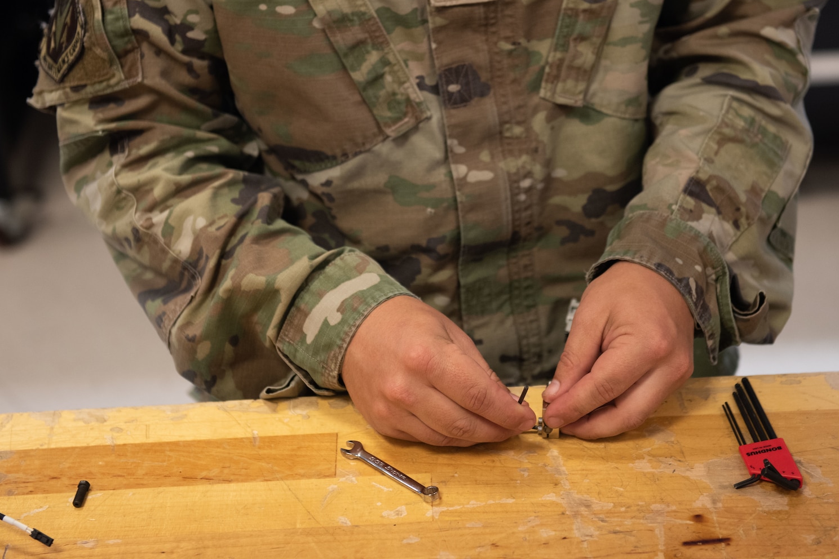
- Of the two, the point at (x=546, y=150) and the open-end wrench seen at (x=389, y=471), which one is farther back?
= point at (x=546, y=150)
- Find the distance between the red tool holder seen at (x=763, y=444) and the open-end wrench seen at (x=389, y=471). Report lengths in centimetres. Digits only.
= 23.5
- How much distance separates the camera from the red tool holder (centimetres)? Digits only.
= 84.4
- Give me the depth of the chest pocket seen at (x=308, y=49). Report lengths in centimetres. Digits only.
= 95.3
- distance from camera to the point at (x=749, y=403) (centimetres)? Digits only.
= 88.1
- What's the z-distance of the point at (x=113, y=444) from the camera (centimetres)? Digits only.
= 86.9
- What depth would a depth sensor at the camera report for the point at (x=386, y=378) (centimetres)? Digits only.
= 85.2
